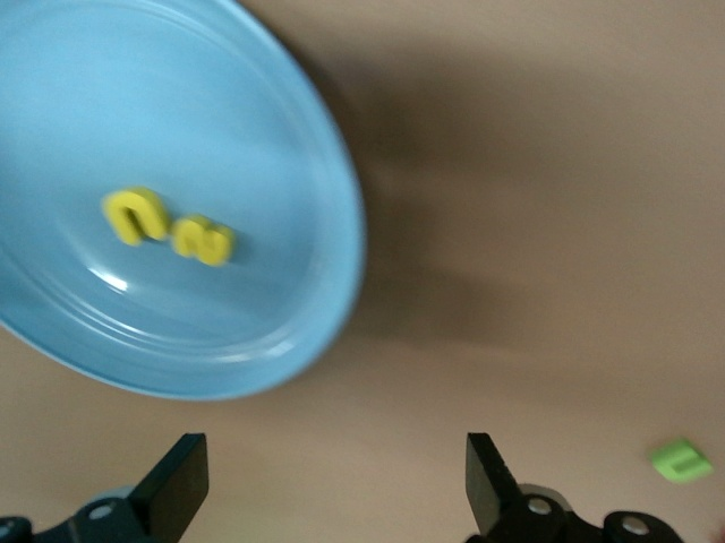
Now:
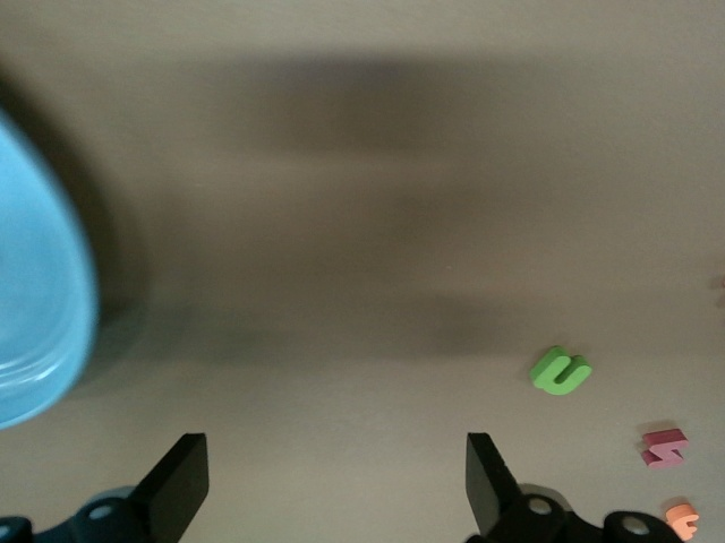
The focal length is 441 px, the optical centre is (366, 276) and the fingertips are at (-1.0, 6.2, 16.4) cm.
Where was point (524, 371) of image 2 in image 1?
[647, 453]
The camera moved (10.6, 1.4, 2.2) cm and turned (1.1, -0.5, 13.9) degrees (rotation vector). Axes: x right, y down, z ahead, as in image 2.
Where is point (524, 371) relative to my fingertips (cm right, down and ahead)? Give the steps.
In image 1: (647, 453)
Lens distortion: small
Corrected for the turn = (647, 453) rotated by (-1.1, 0.5, -13.9) degrees = (690, 390)
Disparity in x = 690 - 524 = 166 px
Pixels from centre = 690 - 366 = 324 px
Depth = (focal length × move right - pixels from centre × move ahead) / disparity = (441 × 10.6 - 324 × 2.2) / 166 = (4674.6 - 712.8) / 166 = 3961.8 / 166 = 23.9 cm
Right of the camera = (x - centre x) × depth / focal length = (524 - 366) × 23.9 / 441 = 8.6 cm
Down from the camera = (y - centre y) × depth / focal length = (371 - 276) × 23.9 / 441 = 5.1 cm
Offset = (right, down, depth) - fingertips = (8.6, 5.1, 23.9) - (-1.0, 6.2, 16.4) = (9.6, -1.1, 7.5) cm
Would the fingertips close on that exact spot? no
